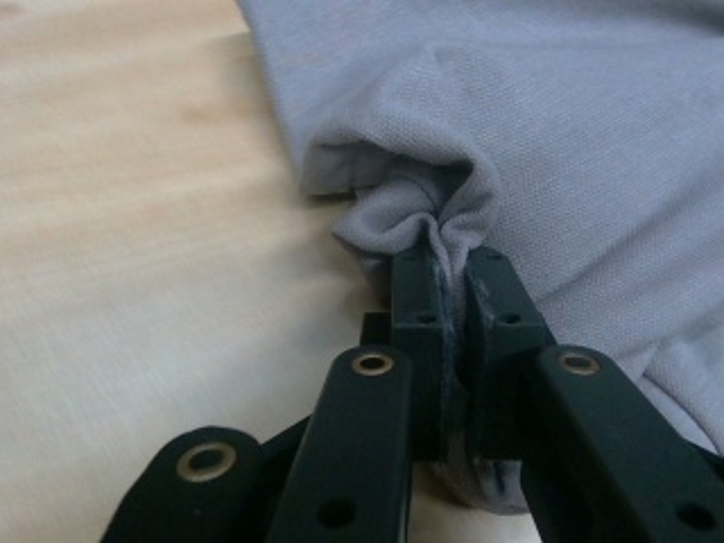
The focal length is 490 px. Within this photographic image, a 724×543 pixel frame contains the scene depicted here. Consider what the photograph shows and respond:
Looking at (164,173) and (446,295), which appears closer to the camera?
(446,295)

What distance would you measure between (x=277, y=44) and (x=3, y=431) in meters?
0.09

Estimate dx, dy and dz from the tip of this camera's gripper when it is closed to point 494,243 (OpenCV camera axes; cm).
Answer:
(0.6, -1.2, -1.9)

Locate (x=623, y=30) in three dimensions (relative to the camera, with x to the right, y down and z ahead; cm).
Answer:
(8.0, -7.4, 14.4)

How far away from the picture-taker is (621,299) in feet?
0.30

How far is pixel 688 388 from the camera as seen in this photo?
9.1 cm

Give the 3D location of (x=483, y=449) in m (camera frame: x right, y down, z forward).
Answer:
(0.019, 0.028, 0.076)

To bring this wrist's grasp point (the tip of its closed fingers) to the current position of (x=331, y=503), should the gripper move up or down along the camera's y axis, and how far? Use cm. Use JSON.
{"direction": "down", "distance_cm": 1.7}

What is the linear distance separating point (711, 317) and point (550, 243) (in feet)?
0.13

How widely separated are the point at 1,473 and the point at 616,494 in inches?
3.97

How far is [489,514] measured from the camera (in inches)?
3.25

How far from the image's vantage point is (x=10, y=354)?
3.98 inches

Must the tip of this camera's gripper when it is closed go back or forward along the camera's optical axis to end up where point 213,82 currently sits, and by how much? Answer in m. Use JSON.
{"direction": "forward", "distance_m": 0.026}

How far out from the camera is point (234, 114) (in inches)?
5.23

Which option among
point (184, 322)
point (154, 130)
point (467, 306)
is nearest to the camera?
point (467, 306)

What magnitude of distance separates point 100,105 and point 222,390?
0.274ft

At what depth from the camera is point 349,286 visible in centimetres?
10.3

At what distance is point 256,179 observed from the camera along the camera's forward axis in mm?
124

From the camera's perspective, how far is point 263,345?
0.346ft

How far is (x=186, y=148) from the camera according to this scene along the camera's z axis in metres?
0.13

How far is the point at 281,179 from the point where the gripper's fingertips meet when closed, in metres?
0.05

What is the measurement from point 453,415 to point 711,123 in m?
0.08

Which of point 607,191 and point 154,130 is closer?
point 607,191

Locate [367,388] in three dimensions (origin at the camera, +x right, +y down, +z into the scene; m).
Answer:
(0.001, 0.016, 0.065)

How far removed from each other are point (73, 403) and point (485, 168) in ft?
0.29

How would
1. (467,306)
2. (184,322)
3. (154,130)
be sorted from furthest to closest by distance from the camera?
1. (154,130)
2. (184,322)
3. (467,306)

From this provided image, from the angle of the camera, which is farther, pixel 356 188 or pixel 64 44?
pixel 64 44
